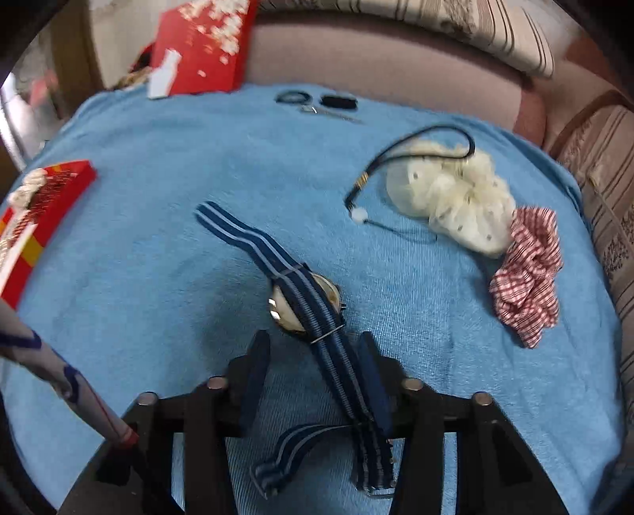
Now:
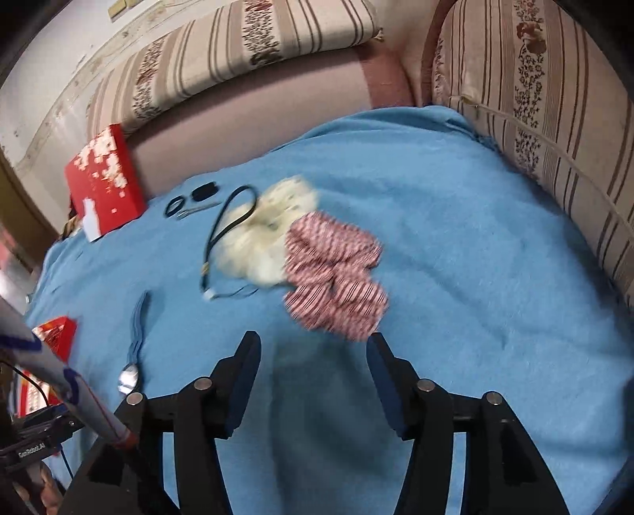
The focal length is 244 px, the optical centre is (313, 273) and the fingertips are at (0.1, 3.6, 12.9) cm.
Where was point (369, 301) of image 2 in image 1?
[552, 315]
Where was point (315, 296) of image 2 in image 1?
[526, 288]
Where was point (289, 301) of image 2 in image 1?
[502, 280]
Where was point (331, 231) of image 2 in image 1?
[556, 236]
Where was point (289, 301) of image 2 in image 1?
[501, 280]
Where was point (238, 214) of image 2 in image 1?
[437, 150]
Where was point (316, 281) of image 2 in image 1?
[535, 276]
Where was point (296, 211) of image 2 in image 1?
[496, 189]
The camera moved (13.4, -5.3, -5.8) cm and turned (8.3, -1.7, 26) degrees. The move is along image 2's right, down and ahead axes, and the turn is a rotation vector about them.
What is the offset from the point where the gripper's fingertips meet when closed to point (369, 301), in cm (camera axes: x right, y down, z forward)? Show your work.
In image 1: (552, 315)
Lens distortion: too large to triangulate
Estimated depth ~ 16.1 cm
Right of the camera = (x - centre x) * depth / focal length = (369 - 313) * 16.1 / 244 = 3.7 cm
Down from the camera = (y - centre y) * depth / focal length = (301 - 273) * 16.1 / 244 = 1.8 cm
Offset = (right, down, depth) - fingertips = (3.7, 1.8, 16.1) - (0.1, 3.6, 12.9) = (3.6, -1.8, 3.2) cm
Would closing now pinch that exact spot? no
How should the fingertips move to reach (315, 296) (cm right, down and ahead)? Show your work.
In image 1: (526, 288)
Lens distortion: too large to triangulate
Estimated depth ~ 16.8 cm
Right of the camera = (x - centre x) * depth / focal length = (315 - 313) * 16.8 / 244 = 0.1 cm
Down from the camera = (y - centre y) * depth / focal length = (296 - 273) * 16.8 / 244 = 1.6 cm
Offset = (right, down, depth) - fingertips = (0.1, 1.6, 16.8) - (0.1, 3.6, 12.9) = (0.0, -2.0, 3.9) cm
Would closing now pinch that exact spot? no
